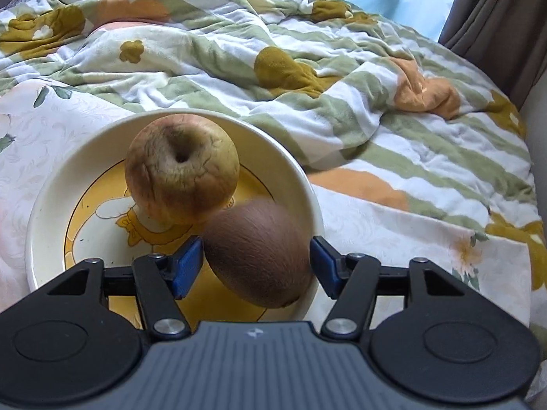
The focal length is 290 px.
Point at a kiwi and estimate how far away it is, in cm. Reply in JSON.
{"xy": [255, 249], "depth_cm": 11.1}
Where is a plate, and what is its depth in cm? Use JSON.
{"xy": [85, 213], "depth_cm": 18.9}
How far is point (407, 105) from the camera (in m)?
0.569
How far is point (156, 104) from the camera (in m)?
0.525
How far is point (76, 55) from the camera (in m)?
0.588
